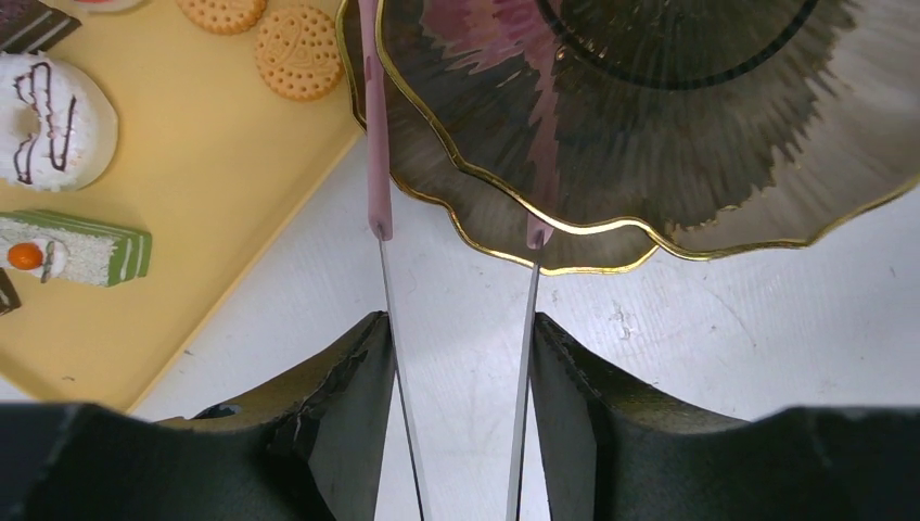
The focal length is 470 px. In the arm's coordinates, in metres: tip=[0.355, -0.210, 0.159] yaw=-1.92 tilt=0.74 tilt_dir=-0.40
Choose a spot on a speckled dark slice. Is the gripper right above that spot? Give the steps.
Speckled dark slice: pixel (36, 24)
Where the gripper would land: (455, 266)
Error right in the image ≈ -0.216 m
Error up in the image ≈ 0.129 m
Image right, in the arm's axes = (cos(yaw), sin(yaw)) = (cos(-1.92), sin(-1.92)) = (-0.342, -0.940)
Image up, in the arm's axes = (-sin(yaw), cos(yaw)) = (0.940, -0.342)
Move = error right * image right + error up * image up = -0.216 * (-0.342, -0.940) + 0.129 * (0.940, -0.342) = (0.195, 0.159) m
New position = tip + move = (0.355, -0.210) + (0.195, 0.159) = (0.550, -0.051) m
Length of the move = sqrt(0.195^2 + 0.159^2) = 0.252 m
Lined up (within 0.02 m)? 0.252 >= 0.02, so no
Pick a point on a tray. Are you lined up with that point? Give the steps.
Tray: pixel (228, 154)
Where the gripper would land: (455, 266)
Error right in the image ≈ -0.129 m
Error up in the image ≈ 0.065 m
Image right, in the arm's axes = (cos(yaw), sin(yaw)) = (cos(-1.92), sin(-1.92)) = (-0.342, -0.940)
Image up, in the arm's axes = (-sin(yaw), cos(yaw)) = (0.940, -0.342)
Move = error right * image right + error up * image up = -0.129 * (-0.342, -0.940) + 0.065 * (0.940, -0.342) = (0.105, 0.099) m
New position = tip + move = (0.355, -0.210) + (0.105, 0.099) = (0.460, -0.111) m
Length of the move = sqrt(0.105^2 + 0.099^2) = 0.144 m
Lined up (within 0.02 m)? 0.144 >= 0.02, so no
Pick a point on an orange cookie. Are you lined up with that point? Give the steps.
Orange cookie: pixel (298, 60)
Where the gripper would land: (455, 266)
Error right in the image ≈ -0.083 m
Error up in the image ≈ 0.112 m
Image right, in the arm's axes = (cos(yaw), sin(yaw)) = (cos(-1.92), sin(-1.92)) = (-0.342, -0.940)
Image up, in the arm's axes = (-sin(yaw), cos(yaw)) = (0.940, -0.342)
Move = error right * image right + error up * image up = -0.083 * (-0.342, -0.940) + 0.112 * (0.940, -0.342) = (0.134, 0.040) m
New position = tip + move = (0.355, -0.210) + (0.134, 0.040) = (0.489, -0.170) m
Length of the move = sqrt(0.134^2 + 0.040^2) = 0.140 m
Lined up (within 0.02 m)? 0.140 >= 0.02, so no
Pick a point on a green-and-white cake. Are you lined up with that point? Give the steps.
Green-and-white cake: pixel (100, 252)
Where the gripper would land: (455, 266)
Error right in the image ≈ -0.184 m
Error up in the image ≈ 0.013 m
Image right, in the arm's axes = (cos(yaw), sin(yaw)) = (cos(-1.92), sin(-1.92)) = (-0.342, -0.940)
Image up, in the arm's axes = (-sin(yaw), cos(yaw)) = (0.940, -0.342)
Move = error right * image right + error up * image up = -0.184 * (-0.342, -0.940) + 0.013 * (0.940, -0.342) = (0.075, 0.169) m
New position = tip + move = (0.355, -0.210) + (0.075, 0.169) = (0.430, -0.041) m
Length of the move = sqrt(0.075^2 + 0.169^2) = 0.185 m
Lined up (within 0.02 m)? 0.185 >= 0.02, so no
